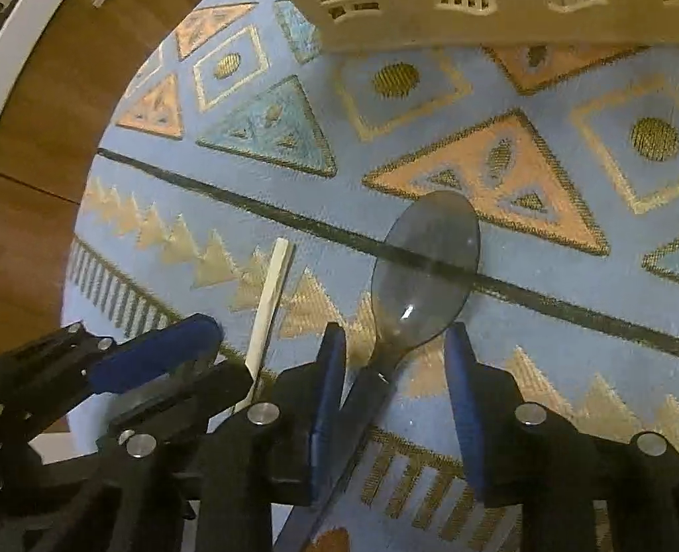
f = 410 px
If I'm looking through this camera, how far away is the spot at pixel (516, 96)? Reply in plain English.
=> The estimated depth of the spot at pixel (516, 96) from the camera is 12.7 cm.
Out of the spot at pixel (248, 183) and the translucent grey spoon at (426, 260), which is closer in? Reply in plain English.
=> Between the spot at pixel (248, 183) and the translucent grey spoon at (426, 260), the one that comes first in depth is the translucent grey spoon at (426, 260).
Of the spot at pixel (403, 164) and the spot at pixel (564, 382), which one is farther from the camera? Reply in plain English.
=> Looking at the spot at pixel (564, 382) and the spot at pixel (403, 164), the one further back is the spot at pixel (403, 164).
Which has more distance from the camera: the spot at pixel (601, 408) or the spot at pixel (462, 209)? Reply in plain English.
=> In this photo, of the spot at pixel (462, 209) and the spot at pixel (601, 408), the more distant one is the spot at pixel (462, 209).
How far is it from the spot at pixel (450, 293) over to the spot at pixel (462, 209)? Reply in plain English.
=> The direct distance between the spot at pixel (450, 293) and the spot at pixel (462, 209) works out to 2.9 cm.
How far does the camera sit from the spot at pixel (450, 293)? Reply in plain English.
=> In this image, the depth of the spot at pixel (450, 293) is roughly 12.8 cm.
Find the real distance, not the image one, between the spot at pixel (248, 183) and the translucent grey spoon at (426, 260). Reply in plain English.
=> The spot at pixel (248, 183) and the translucent grey spoon at (426, 260) sit about 9.0 cm from each other.
